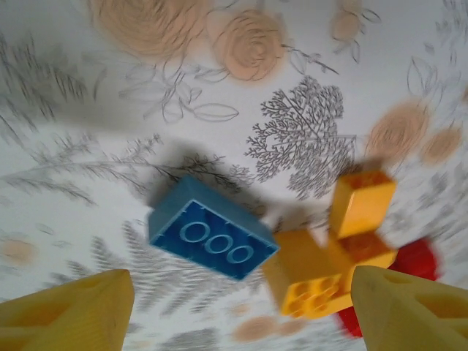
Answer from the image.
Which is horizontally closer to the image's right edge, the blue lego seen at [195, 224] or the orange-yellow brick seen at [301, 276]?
the orange-yellow brick
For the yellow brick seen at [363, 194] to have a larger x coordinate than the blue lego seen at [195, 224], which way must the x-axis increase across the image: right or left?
right
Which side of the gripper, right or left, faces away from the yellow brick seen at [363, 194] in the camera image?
left
